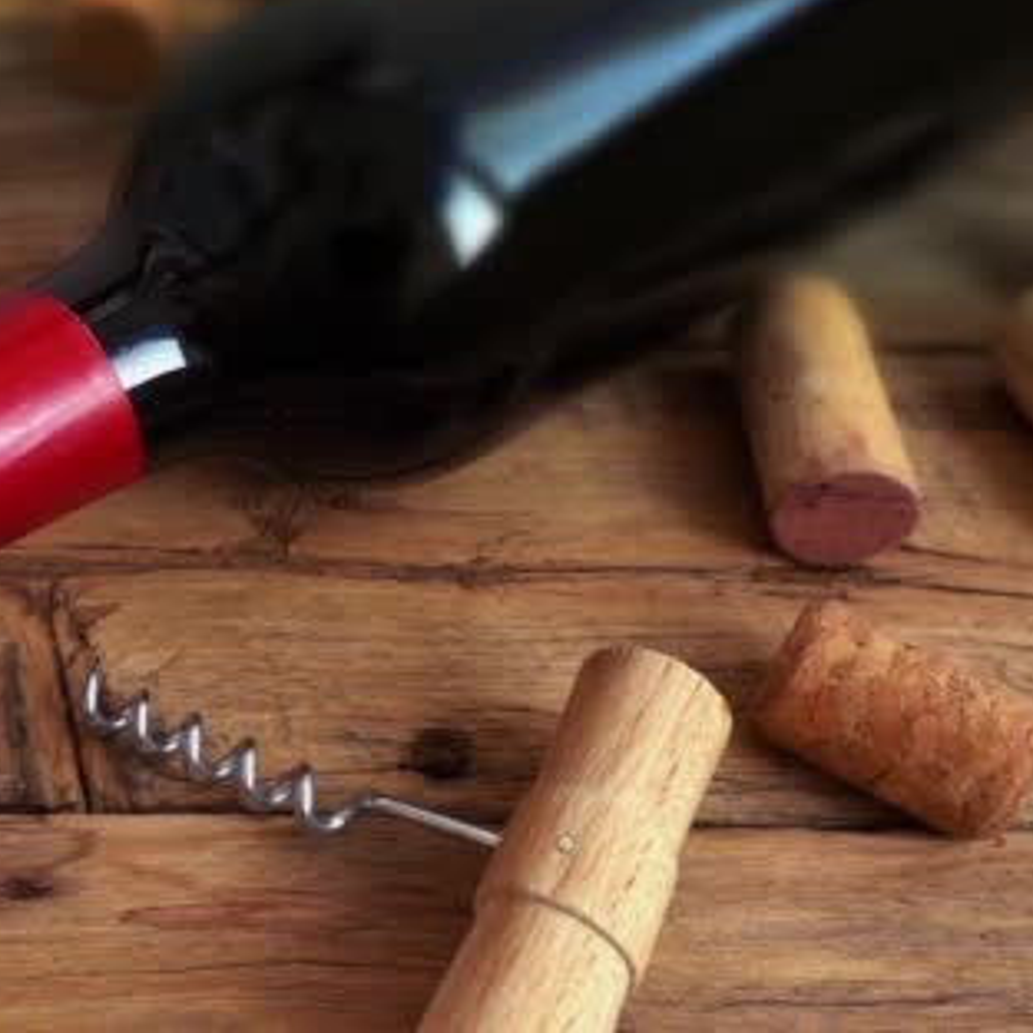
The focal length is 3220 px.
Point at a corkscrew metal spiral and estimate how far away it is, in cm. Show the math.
Pixel: (246, 769)
Edges: (81, 710), (494, 845)
Apparent span = sqrt((494 - 81)^2 + (845 - 710)^2) = 435 px
True span ≈ 5.5 cm
Depth = focal length * true span / apparent span = 3220 * 5.5 / 435 = 40.7 cm
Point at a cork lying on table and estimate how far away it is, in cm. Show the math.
Pixel: (822, 428)
Edges: (786, 283), (855, 564)
Apparent span = sqrt((855 - 786)^2 + (564 - 283)^2) = 289 px
True span ≈ 3.9 cm
Depth = focal length * true span / apparent span = 3220 * 3.9 / 289 = 43.5 cm
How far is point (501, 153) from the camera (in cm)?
36.6
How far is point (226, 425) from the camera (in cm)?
39.5
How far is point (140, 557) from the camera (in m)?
0.429
